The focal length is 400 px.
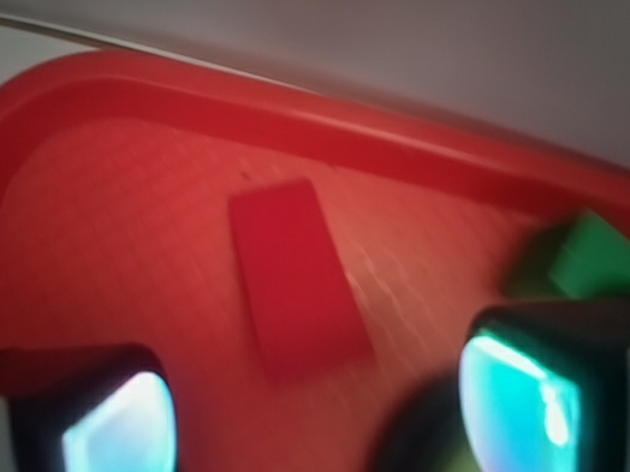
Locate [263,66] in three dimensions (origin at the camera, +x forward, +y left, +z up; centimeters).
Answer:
(14.8, 1.9, 6.4)

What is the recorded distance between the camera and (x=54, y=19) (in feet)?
0.495

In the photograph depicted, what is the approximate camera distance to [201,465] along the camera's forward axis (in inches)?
4.82

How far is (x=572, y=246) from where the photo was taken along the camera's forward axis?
12.0 centimetres

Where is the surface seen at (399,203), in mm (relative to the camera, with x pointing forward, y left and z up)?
(151, -32, 12)

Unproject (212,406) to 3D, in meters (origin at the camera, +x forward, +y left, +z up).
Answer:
(0.128, 0.033, -0.055)

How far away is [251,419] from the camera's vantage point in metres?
0.129

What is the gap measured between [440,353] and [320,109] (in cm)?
9.6

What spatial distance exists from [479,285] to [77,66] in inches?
6.56

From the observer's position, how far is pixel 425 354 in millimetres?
136

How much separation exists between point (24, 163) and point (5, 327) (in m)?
0.059

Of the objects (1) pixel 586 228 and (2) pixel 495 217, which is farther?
(2) pixel 495 217

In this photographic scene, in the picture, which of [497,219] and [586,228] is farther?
[497,219]

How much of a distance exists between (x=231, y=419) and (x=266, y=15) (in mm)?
135

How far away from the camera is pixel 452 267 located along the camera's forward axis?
146mm

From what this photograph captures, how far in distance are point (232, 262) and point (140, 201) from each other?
4.1 centimetres

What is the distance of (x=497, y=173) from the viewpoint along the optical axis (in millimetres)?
145

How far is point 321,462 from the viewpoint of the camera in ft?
0.415

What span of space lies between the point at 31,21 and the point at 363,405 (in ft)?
0.650

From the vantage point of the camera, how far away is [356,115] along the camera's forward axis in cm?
14.3
